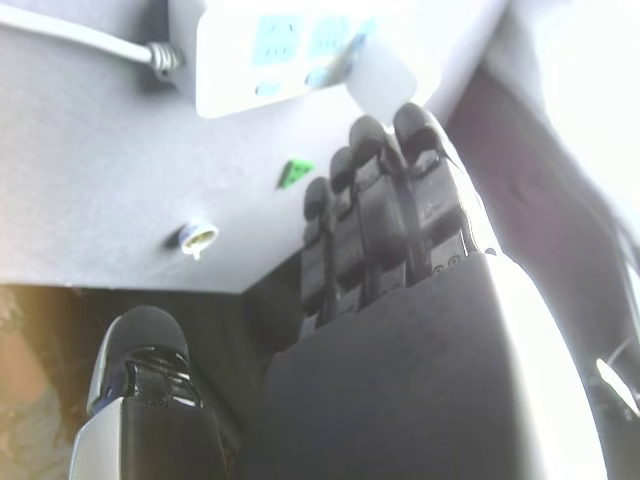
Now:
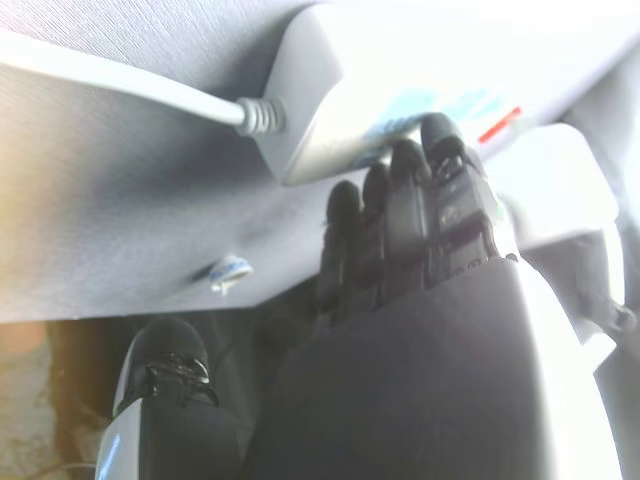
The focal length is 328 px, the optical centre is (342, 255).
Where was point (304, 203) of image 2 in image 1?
[247, 158]
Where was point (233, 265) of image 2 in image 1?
[197, 226]
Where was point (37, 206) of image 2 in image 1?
[17, 151]
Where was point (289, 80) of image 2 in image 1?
[178, 20]
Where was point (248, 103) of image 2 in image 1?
[153, 45]
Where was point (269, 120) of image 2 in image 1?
[171, 56]
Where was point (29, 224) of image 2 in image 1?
[13, 169]
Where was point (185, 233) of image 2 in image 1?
[144, 188]
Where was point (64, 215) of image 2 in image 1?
[38, 161]
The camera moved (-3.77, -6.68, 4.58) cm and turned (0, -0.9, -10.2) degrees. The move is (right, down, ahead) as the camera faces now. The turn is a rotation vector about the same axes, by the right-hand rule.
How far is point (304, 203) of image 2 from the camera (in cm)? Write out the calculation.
Same point in image 1: (247, 158)
Lens distortion: small
Corrected for the turn = (247, 158) rotated by (0, 0.9, 10.2) degrees = (271, 144)
Shift in y = 144 − 203 = -59 px
Pixels from centre = 144 − 255 = -111 px
Depth = (focal length × move down − pixels from centre × move ahead) / shift = (328 × (-6.68) − (-111) × 4.58) / (-59) = (-2191.04 − (-508.38)) / (-59) = -1682.66 / (-59) = 28.5 cm
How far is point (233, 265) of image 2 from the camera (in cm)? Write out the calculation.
Same point in image 1: (197, 226)
Lens distortion: small
Corrected for the turn = (197, 226) rotated by (0, 0.9, 10.2) degrees = (210, 202)
Shift in y = 202 − 265 = -63 px
Pixels from centre = 202 − 255 = -53 px
Depth = (focal length × move down − pixels from centre × move ahead) / shift = (328 × (-6.68) − (-53) × 4.58) / (-63) = (-2191.04 − (-242.74)) / (-63) = -1948.3 / (-63) = 30.9 cm
